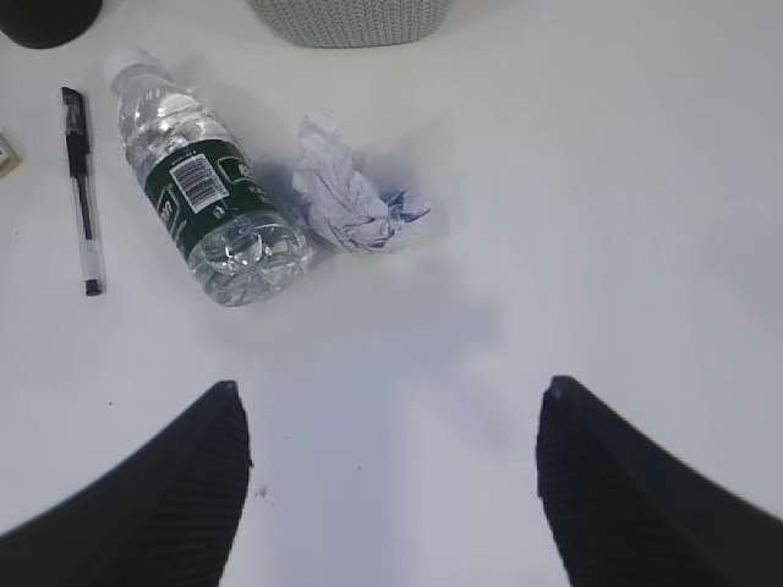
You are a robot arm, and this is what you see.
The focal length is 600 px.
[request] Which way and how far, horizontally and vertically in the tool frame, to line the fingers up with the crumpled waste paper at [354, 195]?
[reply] 1.4 centimetres left, 2.0 centimetres down
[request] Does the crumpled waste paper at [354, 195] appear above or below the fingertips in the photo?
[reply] Above
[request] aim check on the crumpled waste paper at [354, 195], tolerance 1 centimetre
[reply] No
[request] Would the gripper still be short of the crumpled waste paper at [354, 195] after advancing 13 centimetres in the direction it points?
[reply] Yes
